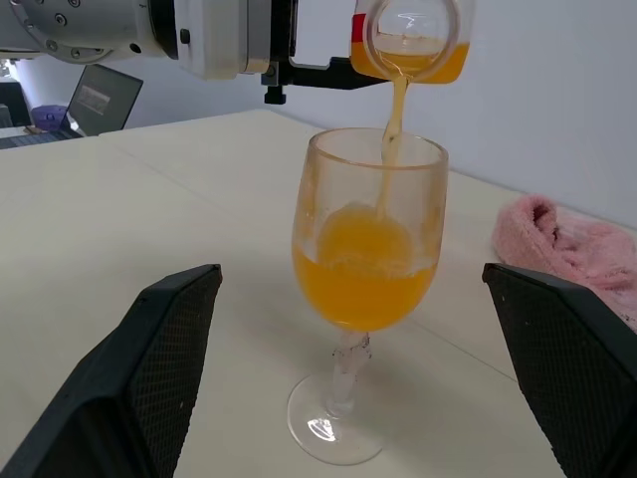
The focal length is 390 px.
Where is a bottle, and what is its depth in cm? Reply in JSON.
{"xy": [419, 39], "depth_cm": 17.1}
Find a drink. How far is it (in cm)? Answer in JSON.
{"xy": [361, 283], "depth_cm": 17.0}
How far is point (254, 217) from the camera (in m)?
0.464
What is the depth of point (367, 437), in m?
0.237
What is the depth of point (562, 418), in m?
0.071
